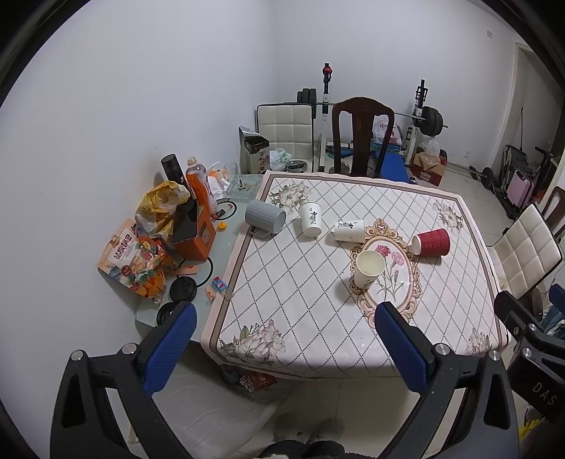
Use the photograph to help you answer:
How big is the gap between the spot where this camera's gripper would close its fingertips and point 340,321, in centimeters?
41.2

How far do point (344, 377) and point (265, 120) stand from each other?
156.1cm

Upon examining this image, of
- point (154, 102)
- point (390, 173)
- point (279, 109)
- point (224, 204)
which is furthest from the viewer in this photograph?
point (390, 173)

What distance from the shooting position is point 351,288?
1.768 ft

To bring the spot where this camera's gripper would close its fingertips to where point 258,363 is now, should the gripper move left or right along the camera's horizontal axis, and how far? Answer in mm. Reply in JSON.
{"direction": "left", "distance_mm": 61}

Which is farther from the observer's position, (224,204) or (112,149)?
(224,204)

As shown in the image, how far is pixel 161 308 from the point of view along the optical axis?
19.77 inches

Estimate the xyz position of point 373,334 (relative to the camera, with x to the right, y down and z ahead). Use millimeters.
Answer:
(213, 226, 453)

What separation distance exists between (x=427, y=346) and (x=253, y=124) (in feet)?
5.287

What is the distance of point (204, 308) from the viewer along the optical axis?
1.748 ft

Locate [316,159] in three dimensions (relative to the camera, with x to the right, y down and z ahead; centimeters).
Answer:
(37.3, -91.6, 232.8)

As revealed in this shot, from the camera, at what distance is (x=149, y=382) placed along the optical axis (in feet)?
0.188

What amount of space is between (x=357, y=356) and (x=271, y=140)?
1482mm

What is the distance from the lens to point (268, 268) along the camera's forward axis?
1.958 ft

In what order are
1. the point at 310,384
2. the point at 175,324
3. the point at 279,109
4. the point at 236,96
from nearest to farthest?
the point at 175,324
the point at 310,384
the point at 236,96
the point at 279,109

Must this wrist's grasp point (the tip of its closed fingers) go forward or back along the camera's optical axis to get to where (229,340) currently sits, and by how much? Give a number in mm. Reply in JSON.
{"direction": "forward", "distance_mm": 339}

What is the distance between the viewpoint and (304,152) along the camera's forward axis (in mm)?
1500

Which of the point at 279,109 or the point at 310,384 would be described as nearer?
the point at 310,384

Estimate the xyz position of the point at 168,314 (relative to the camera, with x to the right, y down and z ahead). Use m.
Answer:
(-0.318, 0.204, 0.511)

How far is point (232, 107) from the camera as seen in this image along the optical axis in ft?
3.379

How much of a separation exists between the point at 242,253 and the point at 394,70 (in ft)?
7.771

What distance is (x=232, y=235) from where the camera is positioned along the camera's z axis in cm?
68.9

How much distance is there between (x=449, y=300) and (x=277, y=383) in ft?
2.035

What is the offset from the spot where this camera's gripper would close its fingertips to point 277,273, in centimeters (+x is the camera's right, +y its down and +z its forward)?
(-1.9, 5.7, 45.5)

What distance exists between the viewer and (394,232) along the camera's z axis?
0.649 meters

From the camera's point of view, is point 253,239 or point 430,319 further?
point 253,239

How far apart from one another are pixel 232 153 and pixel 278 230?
721 millimetres
